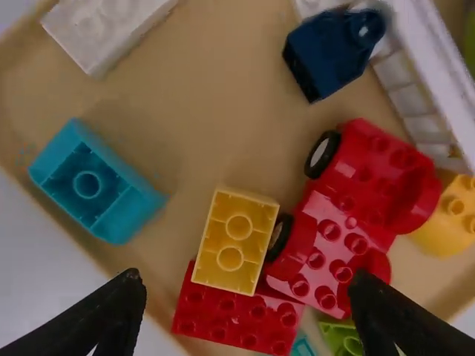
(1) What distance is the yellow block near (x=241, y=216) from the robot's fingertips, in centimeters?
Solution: 5.0
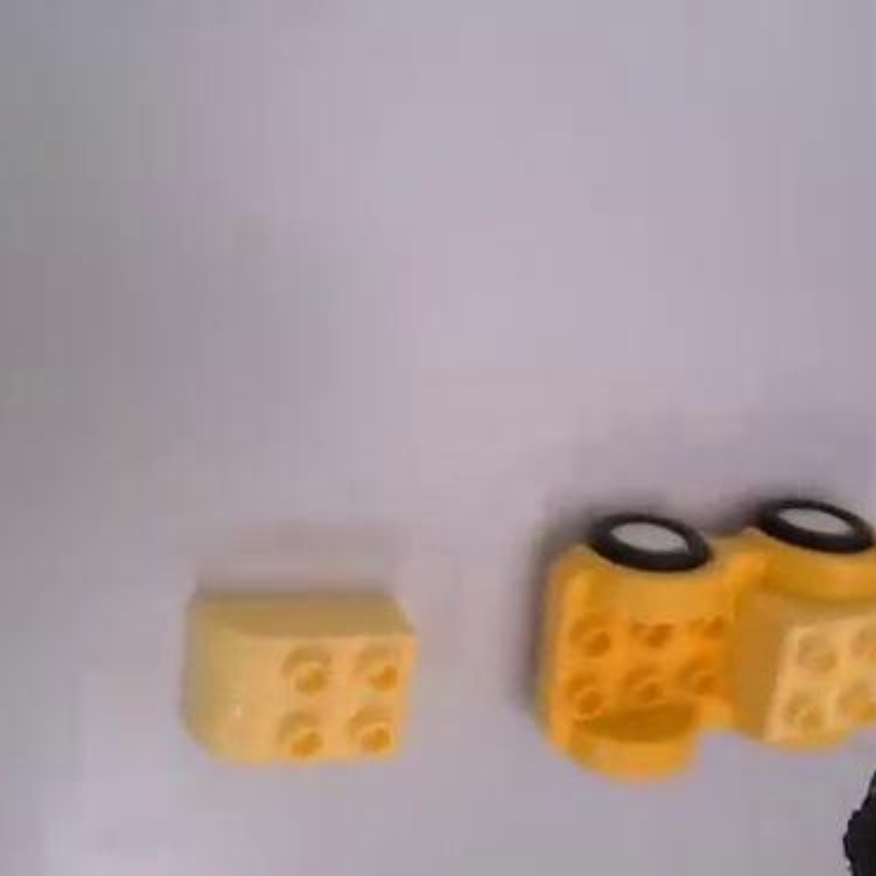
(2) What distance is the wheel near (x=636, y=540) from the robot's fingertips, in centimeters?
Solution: 13.3
